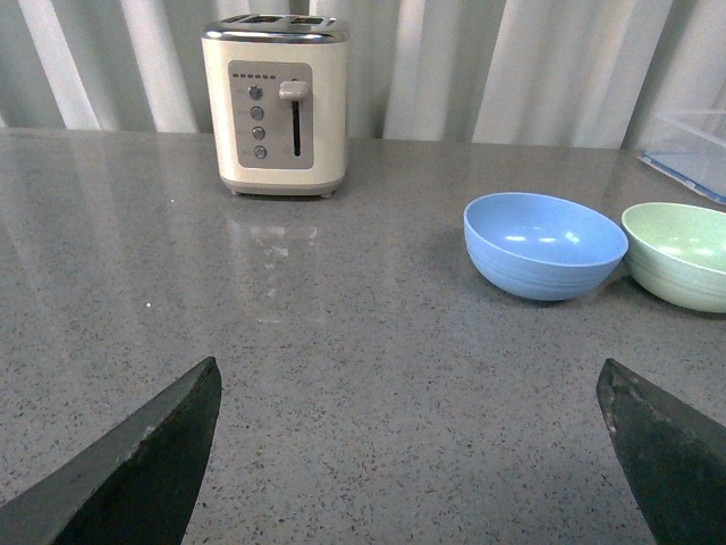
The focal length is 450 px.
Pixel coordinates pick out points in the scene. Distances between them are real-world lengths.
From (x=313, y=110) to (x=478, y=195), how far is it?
23.6 centimetres

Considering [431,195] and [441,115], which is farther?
[441,115]

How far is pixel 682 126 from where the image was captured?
2.193 ft

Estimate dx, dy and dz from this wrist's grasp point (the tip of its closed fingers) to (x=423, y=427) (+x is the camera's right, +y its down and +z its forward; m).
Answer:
(0.028, 0.067, 0.169)

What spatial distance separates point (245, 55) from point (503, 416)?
0.401 meters

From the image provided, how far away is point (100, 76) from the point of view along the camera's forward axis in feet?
2.397

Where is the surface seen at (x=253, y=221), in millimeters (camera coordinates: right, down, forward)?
(-119, -62, 494)

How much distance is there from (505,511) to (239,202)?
0.431 metres

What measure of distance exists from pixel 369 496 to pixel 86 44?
799mm

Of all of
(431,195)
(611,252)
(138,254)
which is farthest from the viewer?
(431,195)

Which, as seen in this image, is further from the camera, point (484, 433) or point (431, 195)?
point (431, 195)

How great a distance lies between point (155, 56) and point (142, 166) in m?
0.201

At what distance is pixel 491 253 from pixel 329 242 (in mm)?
175

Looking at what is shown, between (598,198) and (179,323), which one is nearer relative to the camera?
(179,323)

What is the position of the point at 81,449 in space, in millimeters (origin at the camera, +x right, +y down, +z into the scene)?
(-157, 95, 250)

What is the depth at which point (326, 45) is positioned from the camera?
0.446m

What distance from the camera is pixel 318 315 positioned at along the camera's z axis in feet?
1.176

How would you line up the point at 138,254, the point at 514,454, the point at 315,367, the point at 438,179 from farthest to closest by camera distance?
the point at 438,179 → the point at 138,254 → the point at 315,367 → the point at 514,454

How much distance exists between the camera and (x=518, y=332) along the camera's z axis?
34.9cm

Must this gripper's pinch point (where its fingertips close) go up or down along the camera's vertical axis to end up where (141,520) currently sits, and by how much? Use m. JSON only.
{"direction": "down", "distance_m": 0.017}

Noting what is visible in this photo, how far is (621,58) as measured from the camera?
69.9 centimetres

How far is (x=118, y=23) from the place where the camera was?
69.5cm

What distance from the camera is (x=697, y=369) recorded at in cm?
32.2

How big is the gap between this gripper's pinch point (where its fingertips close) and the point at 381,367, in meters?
0.214

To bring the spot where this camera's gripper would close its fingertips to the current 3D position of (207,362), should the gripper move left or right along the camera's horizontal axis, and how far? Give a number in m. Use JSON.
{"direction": "left", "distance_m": 0.042}

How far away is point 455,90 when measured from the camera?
29.41 inches

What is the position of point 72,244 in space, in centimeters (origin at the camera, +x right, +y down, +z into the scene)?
(-28.7, -3.4, 44.2)
